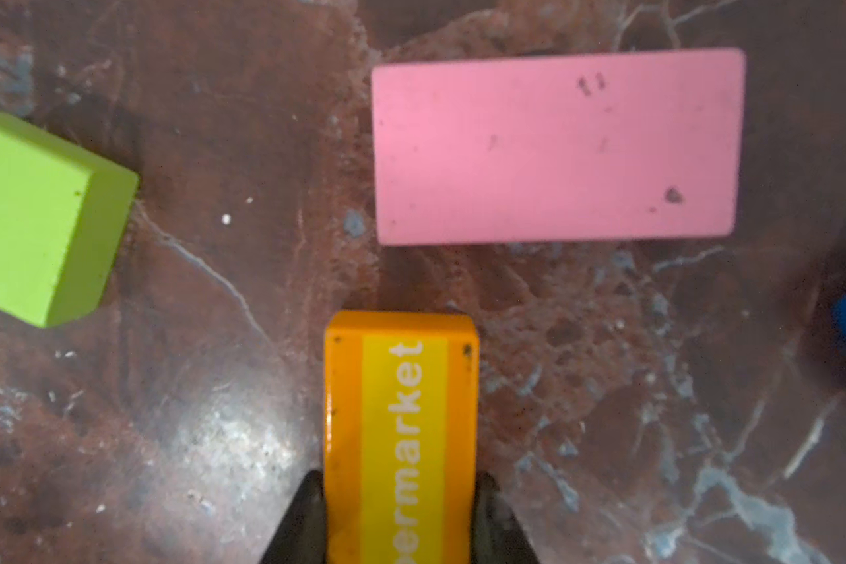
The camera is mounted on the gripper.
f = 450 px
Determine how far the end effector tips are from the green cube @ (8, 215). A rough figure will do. 9 centimeters
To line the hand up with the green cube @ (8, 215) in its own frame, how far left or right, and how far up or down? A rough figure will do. left: 7 centimeters / up: 5 centimeters
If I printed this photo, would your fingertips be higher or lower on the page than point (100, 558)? higher
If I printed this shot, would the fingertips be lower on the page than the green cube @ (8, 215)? yes
